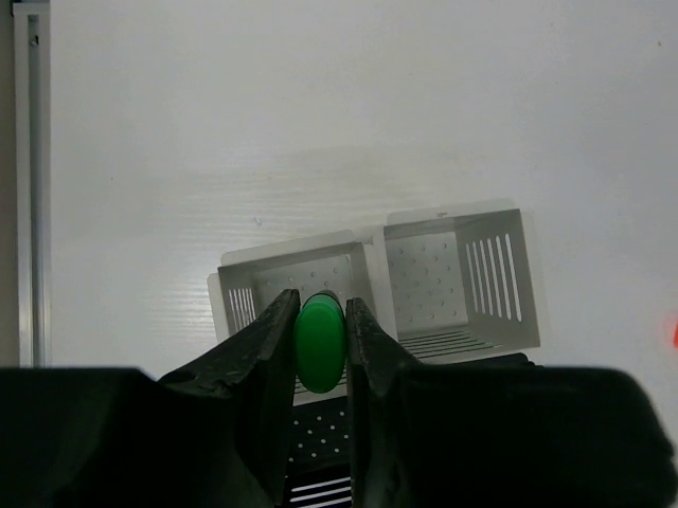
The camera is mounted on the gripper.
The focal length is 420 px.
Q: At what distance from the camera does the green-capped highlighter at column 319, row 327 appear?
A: Estimated at 12.6 centimetres.
